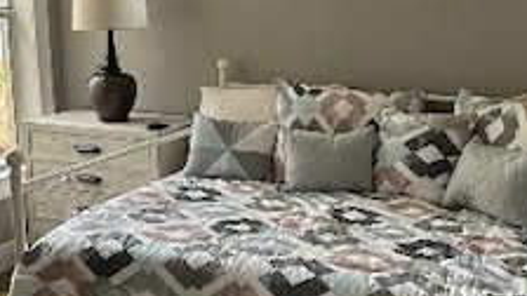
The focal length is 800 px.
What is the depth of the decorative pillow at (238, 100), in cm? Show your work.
Edges: (199, 102), (277, 104)
Real size ≈ 34.5 cm
Size in the image = √((277 - 199)² + (104 - 102)²) = 78 px
Distance from the camera = focal length × real size / size in the image = 800 × 34.5 / 78 = 353.8 cm
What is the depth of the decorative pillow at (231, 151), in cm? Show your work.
Edges: (188, 147), (276, 147)
Real size ≈ 36.6 cm
Size in the image = 276 - 188 = 88 px
Distance from the camera = focal length × real size / size in the image = 800 × 36.6 / 88 = 332.7 cm
